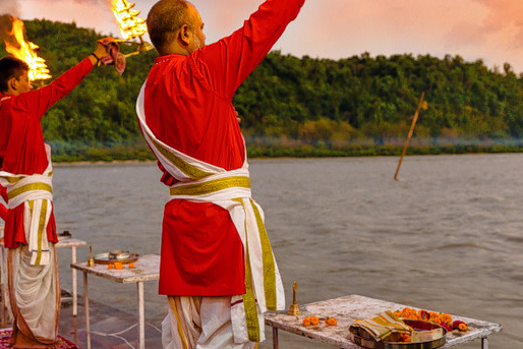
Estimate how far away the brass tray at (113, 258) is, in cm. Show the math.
Opposite edges: (93, 256), (138, 258)
Actual span: about 37.6 cm
Span in the image = sqrt((138 - 93)^2 + (258 - 256)^2) = 45 px
Focal length: about 630 px
Distance = focal length * actual span / span in the image = 630 * 37.6 / 45 = 526.4 cm
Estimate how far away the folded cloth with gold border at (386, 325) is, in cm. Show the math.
Opposite edges: (352, 324), (413, 329)
Actual span: about 27.8 cm
Span in the image = sqrt((413 - 352)^2 + (329 - 324)^2) = 61 px
Distance = focal length * actual span / span in the image = 630 * 27.8 / 61 = 287.1 cm
